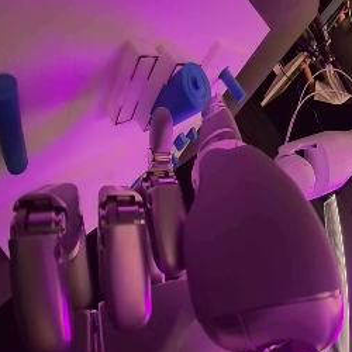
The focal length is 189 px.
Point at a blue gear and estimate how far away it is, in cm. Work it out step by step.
Location: (188, 90)
Edges: (164, 84), (201, 109)
Apparent size = sqrt((201 - 164)^2 + (109 - 84)^2) = 45 px
Actual size: about 3.4 cm
Depth = focal length * actual size / apparent size = 189 * 3.4 / 45 = 14.3 cm
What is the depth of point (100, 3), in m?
0.074
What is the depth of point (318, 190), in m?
0.351
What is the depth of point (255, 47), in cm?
29.6
